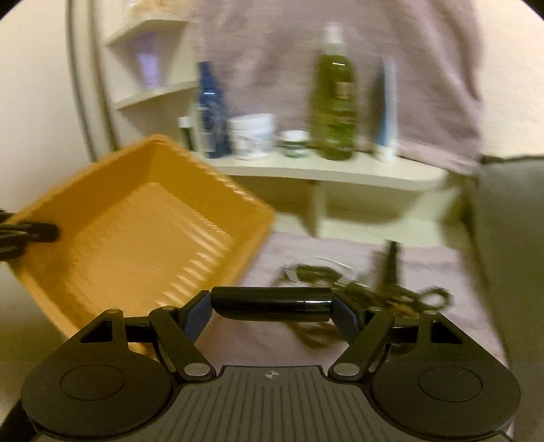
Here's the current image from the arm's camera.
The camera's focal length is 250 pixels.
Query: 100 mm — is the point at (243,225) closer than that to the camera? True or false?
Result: False.
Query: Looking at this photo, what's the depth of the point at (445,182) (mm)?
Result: 308 mm, roughly.
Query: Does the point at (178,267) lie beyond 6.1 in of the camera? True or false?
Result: True.
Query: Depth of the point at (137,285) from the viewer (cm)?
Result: 24.4 cm, roughly.
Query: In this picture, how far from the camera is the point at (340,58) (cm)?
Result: Close to 23.7 cm.
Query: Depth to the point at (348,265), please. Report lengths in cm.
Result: The point at (348,265) sits about 28.6 cm away.
